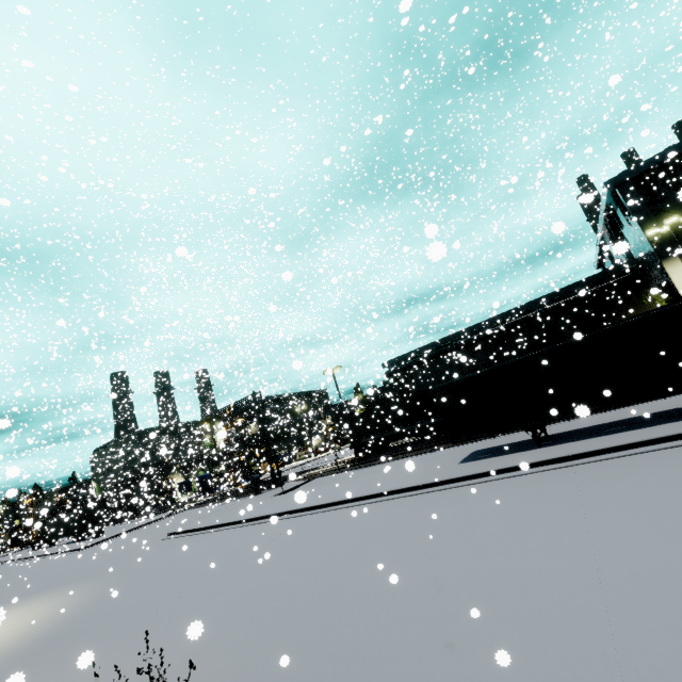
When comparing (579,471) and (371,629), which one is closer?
(371,629)

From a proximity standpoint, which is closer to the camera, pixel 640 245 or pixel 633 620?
pixel 633 620

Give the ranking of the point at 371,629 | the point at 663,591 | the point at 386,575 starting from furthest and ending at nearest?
the point at 386,575, the point at 371,629, the point at 663,591

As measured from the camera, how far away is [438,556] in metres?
7.57

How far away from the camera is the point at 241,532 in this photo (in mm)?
17109

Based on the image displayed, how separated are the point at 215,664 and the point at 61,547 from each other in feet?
162

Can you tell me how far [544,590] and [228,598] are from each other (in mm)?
7714

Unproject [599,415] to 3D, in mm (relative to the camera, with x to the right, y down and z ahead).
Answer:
(13499, 3869, 17812)

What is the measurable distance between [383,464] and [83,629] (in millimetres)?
18597

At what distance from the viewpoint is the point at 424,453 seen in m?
23.5

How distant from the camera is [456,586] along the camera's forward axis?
20.2 feet

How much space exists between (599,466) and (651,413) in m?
5.84

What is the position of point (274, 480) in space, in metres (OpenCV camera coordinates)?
(-6.02, 12.57, 30.81)

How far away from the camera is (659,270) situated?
29.5m

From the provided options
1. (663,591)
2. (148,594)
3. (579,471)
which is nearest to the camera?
(663,591)

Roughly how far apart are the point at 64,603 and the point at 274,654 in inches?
553

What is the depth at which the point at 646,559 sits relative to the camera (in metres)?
5.24

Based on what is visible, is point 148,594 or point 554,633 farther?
point 148,594

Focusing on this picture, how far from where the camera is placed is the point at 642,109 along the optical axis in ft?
30.1

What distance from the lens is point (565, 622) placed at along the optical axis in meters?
4.48

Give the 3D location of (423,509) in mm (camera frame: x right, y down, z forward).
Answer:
(2749, 5623, 11352)

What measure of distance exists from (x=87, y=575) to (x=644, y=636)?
956 inches

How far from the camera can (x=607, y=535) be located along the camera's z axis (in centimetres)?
629
